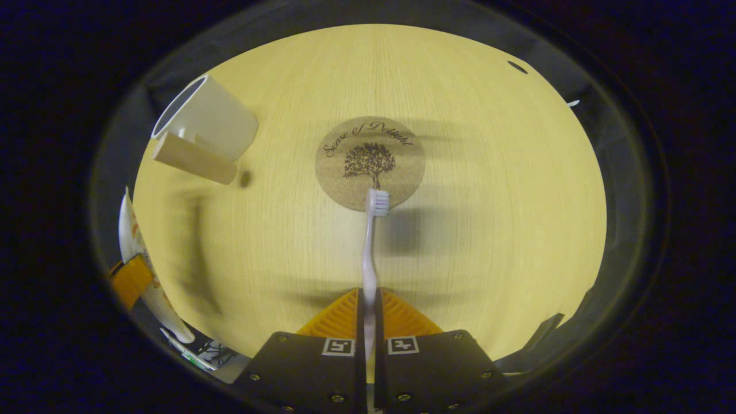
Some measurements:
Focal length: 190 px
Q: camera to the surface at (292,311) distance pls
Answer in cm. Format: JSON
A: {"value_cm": 14.8}
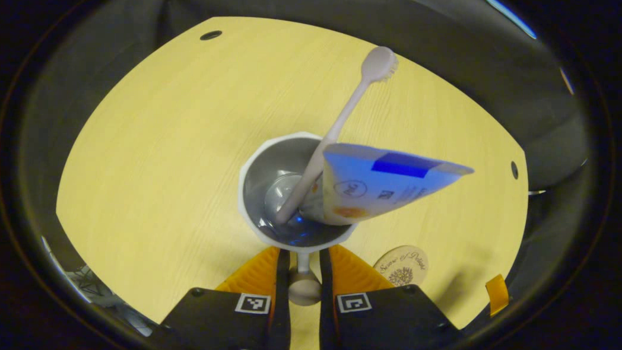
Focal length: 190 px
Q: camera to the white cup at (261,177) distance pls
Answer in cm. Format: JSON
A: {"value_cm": 14.7}
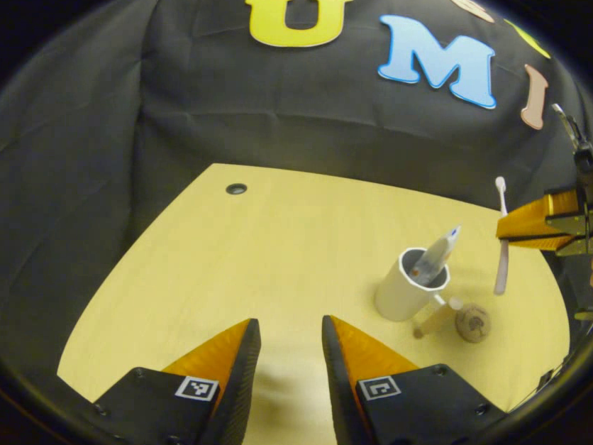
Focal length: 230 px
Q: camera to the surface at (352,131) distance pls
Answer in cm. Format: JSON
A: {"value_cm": 66.4}
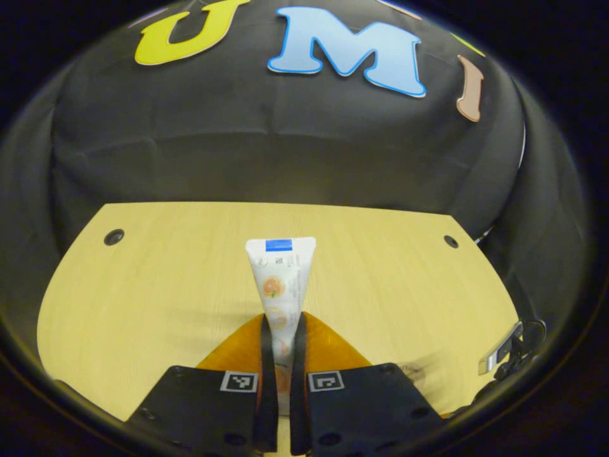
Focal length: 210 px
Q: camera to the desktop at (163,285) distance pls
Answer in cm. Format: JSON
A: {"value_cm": 27.0}
